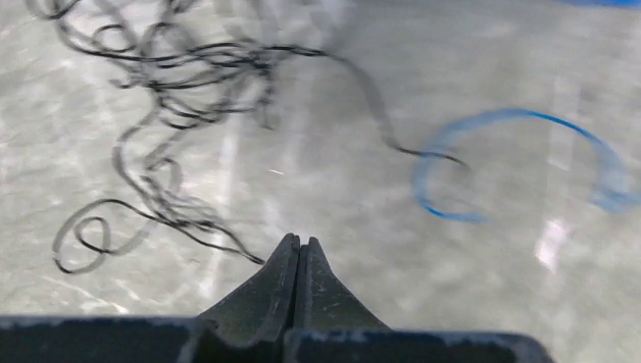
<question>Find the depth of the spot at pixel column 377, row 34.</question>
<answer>I'd say 199 millimeters.</answer>
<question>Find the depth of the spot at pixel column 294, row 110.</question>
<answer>I'd say 208 millimeters.</answer>
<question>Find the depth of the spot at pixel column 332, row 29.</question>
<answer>I'd say 196 millimeters.</answer>
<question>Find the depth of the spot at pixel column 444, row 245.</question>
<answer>I'd say 243 millimeters.</answer>
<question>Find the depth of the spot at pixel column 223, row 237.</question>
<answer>I'd say 229 millimeters.</answer>
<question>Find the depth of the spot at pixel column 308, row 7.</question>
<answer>I'd say 192 millimeters.</answer>
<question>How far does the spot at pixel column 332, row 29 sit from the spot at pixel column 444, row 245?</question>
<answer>Somewhere around 130 millimeters.</answer>
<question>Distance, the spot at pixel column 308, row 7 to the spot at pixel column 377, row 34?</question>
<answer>It comes to 33 millimeters.</answer>
